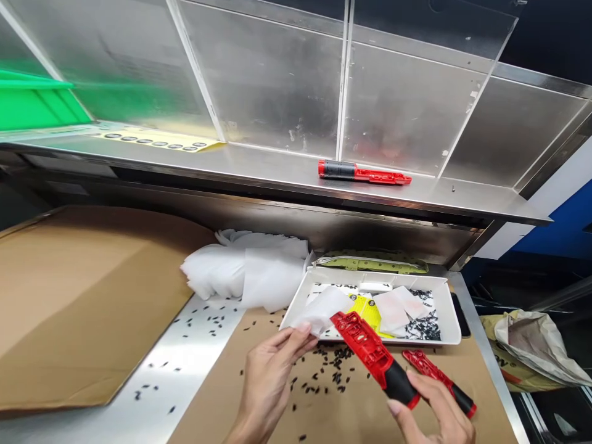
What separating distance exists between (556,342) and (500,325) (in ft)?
1.061

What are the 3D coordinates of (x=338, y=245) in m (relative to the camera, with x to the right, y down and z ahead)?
(0.135, 0.106, 0.709)

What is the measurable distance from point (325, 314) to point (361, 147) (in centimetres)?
37.7

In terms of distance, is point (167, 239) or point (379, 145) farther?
point (167, 239)

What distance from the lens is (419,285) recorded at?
524 millimetres

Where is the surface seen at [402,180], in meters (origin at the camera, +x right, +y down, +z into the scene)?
(0.169, -0.097, 0.309)

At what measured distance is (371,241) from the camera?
2.172 ft

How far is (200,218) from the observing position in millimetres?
744

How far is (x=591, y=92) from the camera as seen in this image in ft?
0.483

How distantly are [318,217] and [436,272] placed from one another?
0.475 m

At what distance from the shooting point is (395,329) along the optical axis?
41.7 cm

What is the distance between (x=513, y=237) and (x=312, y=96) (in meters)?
0.678

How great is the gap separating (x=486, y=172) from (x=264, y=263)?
60.4 cm

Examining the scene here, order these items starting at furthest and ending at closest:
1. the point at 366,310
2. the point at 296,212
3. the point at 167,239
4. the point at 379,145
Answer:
the point at 167,239 > the point at 296,212 > the point at 366,310 > the point at 379,145

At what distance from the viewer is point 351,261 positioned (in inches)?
19.64

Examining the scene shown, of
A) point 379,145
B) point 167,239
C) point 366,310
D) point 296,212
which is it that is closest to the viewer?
point 379,145

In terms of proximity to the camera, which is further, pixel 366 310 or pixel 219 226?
pixel 219 226

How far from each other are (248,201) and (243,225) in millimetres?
124

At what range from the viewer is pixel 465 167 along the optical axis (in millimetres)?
326

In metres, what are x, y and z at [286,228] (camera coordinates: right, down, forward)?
(-0.022, 0.026, 0.669)

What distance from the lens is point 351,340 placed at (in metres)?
0.269

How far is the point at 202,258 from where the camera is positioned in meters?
0.648

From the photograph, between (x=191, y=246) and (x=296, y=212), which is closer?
(x=296, y=212)
